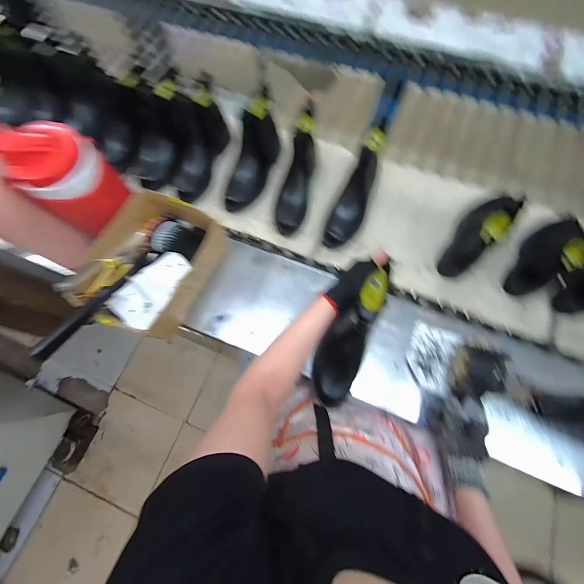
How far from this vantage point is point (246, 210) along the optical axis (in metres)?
0.69

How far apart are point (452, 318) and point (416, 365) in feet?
0.48

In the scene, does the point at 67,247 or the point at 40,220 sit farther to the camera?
the point at 67,247

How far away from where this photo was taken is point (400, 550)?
0.21 metres

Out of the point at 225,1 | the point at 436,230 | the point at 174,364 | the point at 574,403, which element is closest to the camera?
the point at 574,403

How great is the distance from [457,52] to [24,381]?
6.727 feet

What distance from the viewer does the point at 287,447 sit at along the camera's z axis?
1.291 feet

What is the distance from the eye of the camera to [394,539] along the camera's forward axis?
0.21 metres

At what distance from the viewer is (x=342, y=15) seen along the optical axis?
84.3 cm

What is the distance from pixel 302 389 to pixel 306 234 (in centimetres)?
37.6

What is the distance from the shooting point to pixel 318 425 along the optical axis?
1.357 feet

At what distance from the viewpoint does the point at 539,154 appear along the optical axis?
718 millimetres

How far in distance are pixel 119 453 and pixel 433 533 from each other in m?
1.38

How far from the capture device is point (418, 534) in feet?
0.74

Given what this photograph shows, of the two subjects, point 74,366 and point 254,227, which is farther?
point 74,366

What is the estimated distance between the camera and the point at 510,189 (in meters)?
0.73

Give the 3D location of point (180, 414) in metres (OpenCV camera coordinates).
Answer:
(-0.521, 0.570, 1.214)

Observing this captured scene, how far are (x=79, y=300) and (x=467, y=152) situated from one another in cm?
103.7

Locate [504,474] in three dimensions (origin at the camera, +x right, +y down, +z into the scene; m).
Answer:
(0.895, 0.768, 1.098)

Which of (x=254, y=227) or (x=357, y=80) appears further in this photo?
(x=357, y=80)

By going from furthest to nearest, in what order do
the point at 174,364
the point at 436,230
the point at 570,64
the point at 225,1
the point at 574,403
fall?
the point at 174,364
the point at 225,1
the point at 570,64
the point at 436,230
the point at 574,403

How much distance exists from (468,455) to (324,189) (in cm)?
65.0

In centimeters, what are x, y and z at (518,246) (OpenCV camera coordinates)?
(54.8, -11.1, 63.1)
